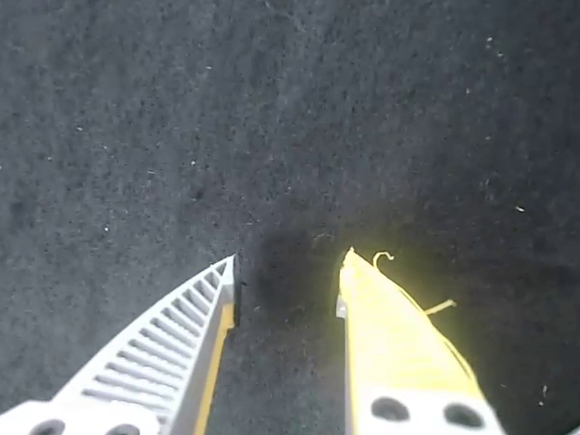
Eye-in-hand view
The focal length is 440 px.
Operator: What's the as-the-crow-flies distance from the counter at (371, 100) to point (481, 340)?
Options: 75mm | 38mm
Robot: 75mm
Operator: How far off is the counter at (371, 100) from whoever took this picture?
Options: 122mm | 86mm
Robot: 122mm
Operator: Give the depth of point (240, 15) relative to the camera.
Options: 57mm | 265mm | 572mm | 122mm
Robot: 122mm
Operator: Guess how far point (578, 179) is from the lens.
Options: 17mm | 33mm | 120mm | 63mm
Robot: 120mm
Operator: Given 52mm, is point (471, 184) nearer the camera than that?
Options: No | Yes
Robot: No
